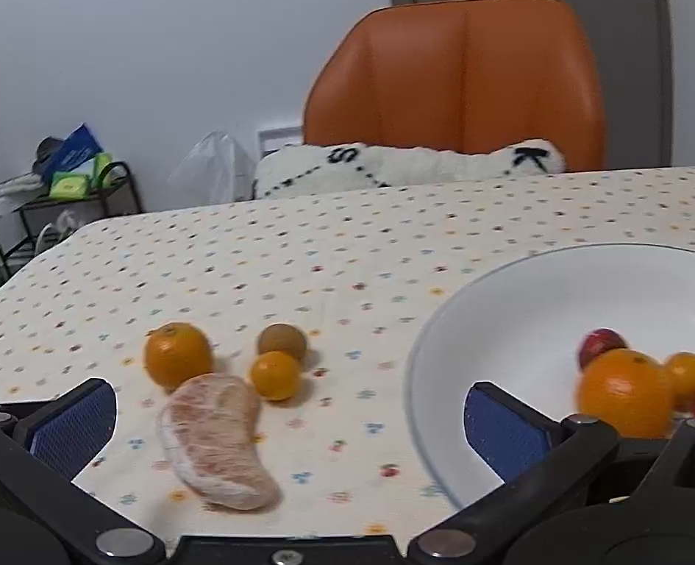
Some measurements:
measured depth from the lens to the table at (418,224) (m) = 0.435
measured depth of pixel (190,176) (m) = 1.588
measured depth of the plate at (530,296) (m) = 0.273
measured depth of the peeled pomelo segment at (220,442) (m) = 0.234
